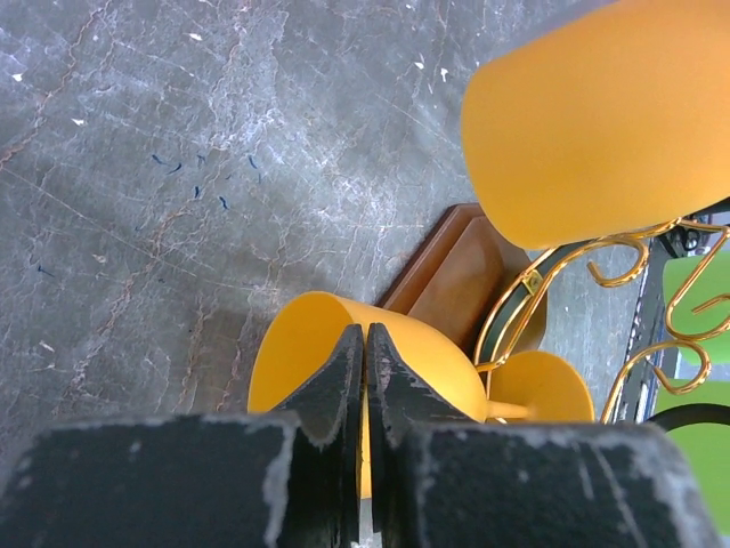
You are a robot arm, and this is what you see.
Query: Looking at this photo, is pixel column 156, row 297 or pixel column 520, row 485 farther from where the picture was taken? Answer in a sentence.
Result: Pixel column 156, row 297 is more distant.
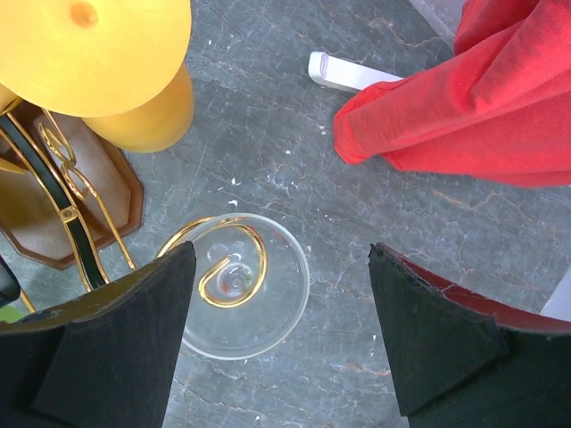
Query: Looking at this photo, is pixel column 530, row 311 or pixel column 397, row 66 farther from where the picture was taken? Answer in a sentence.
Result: Pixel column 530, row 311 is more distant.
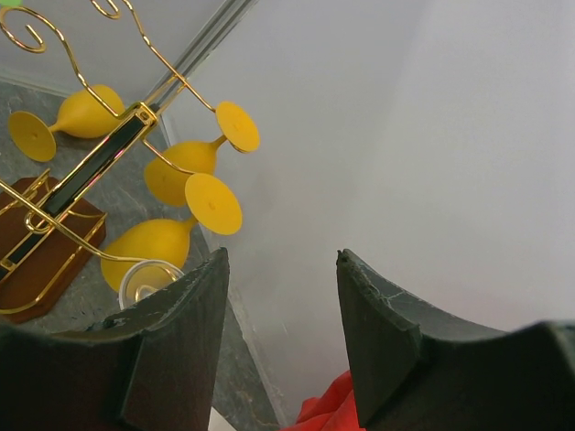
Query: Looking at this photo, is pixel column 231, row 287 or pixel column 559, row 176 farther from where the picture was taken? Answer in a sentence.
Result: Pixel column 231, row 287 is more distant.
